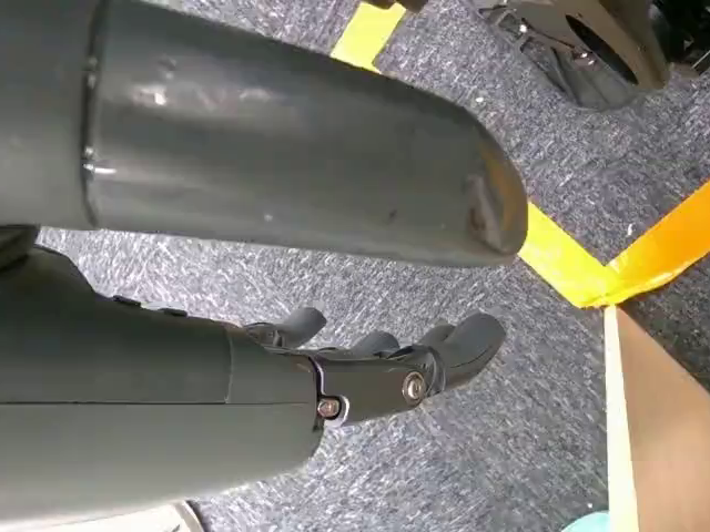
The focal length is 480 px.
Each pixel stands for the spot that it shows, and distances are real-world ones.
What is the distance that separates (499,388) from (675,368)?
0.23 metres

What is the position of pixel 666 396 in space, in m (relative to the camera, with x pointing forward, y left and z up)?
(0.416, -0.279, -0.117)

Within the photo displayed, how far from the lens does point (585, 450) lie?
2.119ft

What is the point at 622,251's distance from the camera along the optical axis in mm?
578

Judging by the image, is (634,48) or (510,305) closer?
(634,48)

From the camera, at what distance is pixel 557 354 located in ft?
2.10

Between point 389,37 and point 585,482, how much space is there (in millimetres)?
671

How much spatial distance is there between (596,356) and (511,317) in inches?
4.62

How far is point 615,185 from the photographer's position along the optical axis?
56.8 centimetres

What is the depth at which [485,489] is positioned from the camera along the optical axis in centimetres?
72.5

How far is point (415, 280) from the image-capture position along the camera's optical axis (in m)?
0.71

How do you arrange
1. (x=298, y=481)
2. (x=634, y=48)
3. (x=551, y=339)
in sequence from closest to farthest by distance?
1. (x=634, y=48)
2. (x=551, y=339)
3. (x=298, y=481)

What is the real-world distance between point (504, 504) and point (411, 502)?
0.16 meters

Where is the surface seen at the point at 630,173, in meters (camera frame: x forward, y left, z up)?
(0.558, -0.328, 0.110)

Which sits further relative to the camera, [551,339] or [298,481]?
[298,481]

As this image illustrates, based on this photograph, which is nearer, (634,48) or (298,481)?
(634,48)

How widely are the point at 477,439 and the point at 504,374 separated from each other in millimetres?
118

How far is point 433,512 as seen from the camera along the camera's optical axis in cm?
77.5

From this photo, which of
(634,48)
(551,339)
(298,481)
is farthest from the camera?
(298,481)

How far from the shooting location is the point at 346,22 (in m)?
0.67

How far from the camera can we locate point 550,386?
65.2 cm

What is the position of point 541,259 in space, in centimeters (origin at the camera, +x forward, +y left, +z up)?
(62.3, -24.6, 0.8)

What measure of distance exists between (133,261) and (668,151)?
890 mm
